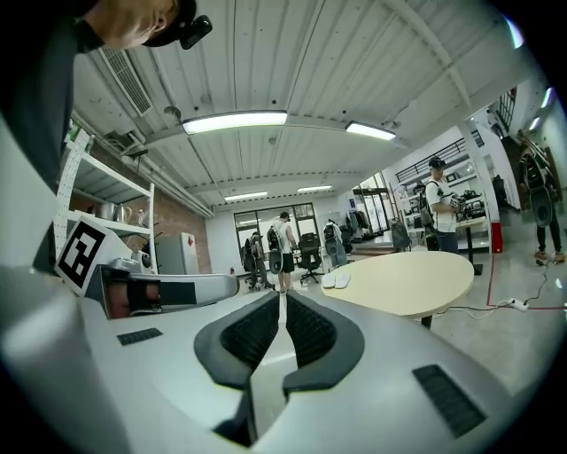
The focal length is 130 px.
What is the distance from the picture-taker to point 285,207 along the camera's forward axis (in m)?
5.339

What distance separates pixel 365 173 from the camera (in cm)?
426.9

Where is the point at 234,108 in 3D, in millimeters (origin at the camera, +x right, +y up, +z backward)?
(-621, 1559, -1424)

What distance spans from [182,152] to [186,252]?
177.0 cm

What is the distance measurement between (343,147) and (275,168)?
1.746m

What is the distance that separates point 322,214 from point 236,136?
14.990 feet

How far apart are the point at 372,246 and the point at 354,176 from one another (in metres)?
2.603

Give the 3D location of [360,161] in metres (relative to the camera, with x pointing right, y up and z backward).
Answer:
(2.468, 1.928, -3.574)

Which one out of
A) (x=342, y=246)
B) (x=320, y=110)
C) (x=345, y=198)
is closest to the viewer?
(x=320, y=110)

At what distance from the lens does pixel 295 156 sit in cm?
293.8

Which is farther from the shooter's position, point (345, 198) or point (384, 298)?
point (345, 198)

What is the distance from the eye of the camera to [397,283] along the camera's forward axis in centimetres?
56.8

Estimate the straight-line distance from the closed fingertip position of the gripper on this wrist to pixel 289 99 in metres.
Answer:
2.214

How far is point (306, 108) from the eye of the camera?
64.42 inches

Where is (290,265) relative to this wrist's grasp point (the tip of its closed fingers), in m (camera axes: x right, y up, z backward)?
(0.201, -0.779, -2.501)

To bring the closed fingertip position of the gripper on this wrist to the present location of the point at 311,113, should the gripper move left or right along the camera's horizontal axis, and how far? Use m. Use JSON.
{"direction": "right", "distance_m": 0.497}

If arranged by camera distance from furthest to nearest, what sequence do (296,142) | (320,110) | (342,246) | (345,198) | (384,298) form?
(345,198) > (342,246) > (296,142) > (320,110) > (384,298)

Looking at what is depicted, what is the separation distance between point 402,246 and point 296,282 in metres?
2.498

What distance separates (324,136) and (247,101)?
1642 millimetres

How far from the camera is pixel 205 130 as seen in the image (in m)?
1.284

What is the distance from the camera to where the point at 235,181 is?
3.468 metres

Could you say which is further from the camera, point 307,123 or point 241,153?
point 241,153

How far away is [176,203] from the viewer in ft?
9.432

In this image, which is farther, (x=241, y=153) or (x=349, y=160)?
(x=349, y=160)

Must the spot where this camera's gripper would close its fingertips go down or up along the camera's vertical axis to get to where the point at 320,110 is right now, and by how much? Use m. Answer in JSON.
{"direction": "up", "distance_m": 1.843}

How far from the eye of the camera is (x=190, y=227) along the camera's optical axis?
3476 mm

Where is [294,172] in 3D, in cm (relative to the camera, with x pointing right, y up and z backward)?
(40.9, 149.2, -371.5)
